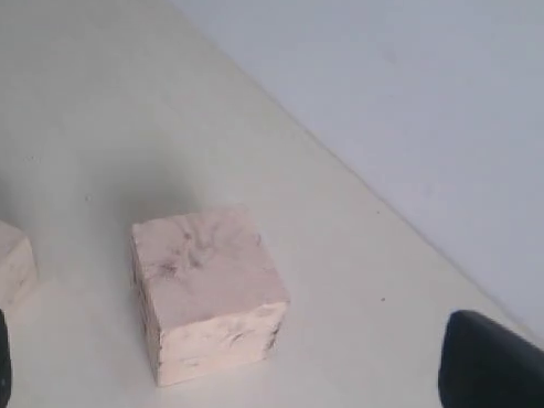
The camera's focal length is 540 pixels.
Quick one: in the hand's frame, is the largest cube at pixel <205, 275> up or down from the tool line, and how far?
8 cm down
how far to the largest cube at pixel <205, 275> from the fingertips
20 cm
